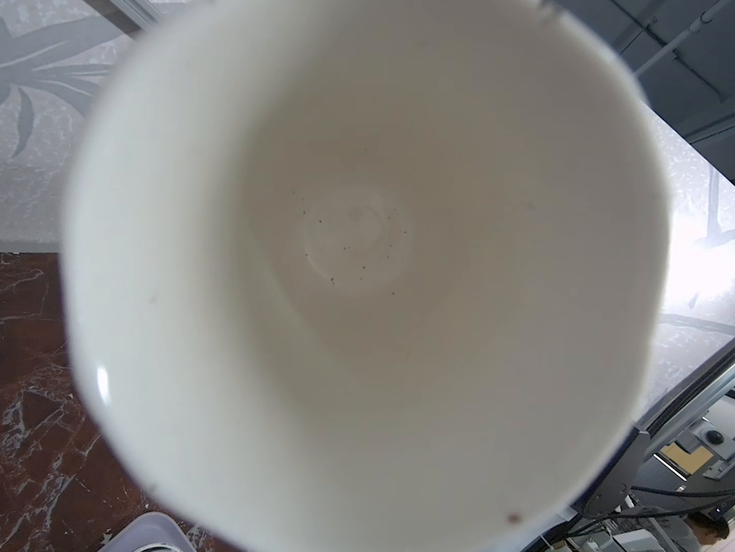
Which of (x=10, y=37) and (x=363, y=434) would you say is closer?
(x=363, y=434)

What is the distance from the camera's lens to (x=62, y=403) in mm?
406

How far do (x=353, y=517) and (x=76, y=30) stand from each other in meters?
0.59

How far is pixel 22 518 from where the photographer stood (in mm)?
313

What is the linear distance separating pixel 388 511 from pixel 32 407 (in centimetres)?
50.3

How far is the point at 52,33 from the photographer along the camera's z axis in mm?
387

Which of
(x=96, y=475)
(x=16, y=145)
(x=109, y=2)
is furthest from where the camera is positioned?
(x=16, y=145)

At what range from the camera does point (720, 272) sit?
70.8cm

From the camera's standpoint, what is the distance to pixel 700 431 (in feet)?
2.33

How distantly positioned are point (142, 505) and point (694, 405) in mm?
947

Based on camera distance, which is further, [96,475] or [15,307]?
[15,307]

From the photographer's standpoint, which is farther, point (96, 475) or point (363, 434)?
point (96, 475)

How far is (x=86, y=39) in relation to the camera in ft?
1.38

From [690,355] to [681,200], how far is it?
292mm

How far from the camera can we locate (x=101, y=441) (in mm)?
412

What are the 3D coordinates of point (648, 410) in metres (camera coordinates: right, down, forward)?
(0.568, 0.253, 0.731)

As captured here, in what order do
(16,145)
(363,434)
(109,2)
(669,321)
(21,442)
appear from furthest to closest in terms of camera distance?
(669,321) → (16,145) → (109,2) → (21,442) → (363,434)

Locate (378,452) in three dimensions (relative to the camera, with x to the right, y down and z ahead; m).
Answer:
(0.002, 0.037, 0.079)

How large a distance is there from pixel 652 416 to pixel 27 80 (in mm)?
1145

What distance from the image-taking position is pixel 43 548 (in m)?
0.31

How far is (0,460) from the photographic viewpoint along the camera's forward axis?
32.8 cm

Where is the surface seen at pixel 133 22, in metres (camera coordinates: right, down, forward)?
(-0.320, -0.323, 0.449)

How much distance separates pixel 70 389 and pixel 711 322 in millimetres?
1100
